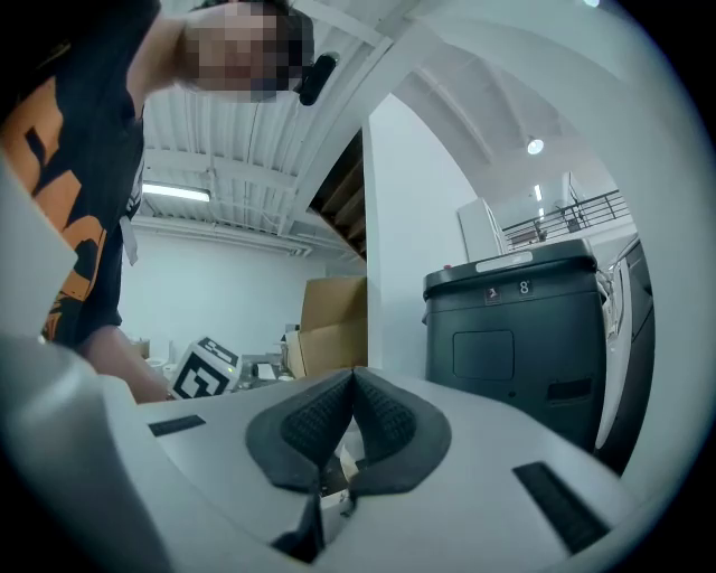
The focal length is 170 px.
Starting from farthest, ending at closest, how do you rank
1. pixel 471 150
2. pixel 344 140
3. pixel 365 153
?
1. pixel 471 150
2. pixel 344 140
3. pixel 365 153

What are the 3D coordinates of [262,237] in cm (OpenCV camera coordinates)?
(-177.7, -87.1, 287.3)

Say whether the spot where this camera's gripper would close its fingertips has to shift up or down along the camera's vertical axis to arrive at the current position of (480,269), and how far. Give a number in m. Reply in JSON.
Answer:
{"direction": "up", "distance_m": 0.088}

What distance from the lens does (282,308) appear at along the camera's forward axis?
3105 mm

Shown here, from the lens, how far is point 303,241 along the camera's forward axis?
304.3cm

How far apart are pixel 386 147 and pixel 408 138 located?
0.543 metres

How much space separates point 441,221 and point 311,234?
2.353 meters

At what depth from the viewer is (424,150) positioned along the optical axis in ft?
4.381

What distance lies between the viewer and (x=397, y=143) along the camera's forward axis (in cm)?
104.7

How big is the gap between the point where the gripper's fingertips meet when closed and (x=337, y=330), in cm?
75.1

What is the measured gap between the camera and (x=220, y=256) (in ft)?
8.833

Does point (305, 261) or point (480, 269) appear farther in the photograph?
point (305, 261)

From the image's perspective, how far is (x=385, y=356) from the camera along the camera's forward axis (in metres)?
0.640

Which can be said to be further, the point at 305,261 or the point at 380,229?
the point at 305,261

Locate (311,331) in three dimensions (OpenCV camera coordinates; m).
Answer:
(-0.212, 0.224, 0.758)

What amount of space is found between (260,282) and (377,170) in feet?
9.823

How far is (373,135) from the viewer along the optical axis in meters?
0.902

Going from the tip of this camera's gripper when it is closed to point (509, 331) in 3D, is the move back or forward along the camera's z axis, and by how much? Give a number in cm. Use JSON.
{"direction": "forward", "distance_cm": 20.9}

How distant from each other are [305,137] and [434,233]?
5.065 ft

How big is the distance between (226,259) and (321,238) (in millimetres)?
1898

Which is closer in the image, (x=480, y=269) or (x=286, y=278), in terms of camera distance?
(x=480, y=269)

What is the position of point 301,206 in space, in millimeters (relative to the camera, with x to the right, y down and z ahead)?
(-744, -1045, 2093)

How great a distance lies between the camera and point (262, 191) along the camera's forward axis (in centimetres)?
201.8

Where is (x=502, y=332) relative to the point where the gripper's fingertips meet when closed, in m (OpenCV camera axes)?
(0.364, 0.066, 0.221)

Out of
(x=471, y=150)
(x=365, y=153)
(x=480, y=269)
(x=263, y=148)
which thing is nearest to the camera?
(x=480, y=269)

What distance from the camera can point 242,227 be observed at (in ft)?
9.181

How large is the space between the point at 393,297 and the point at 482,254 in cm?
104.6
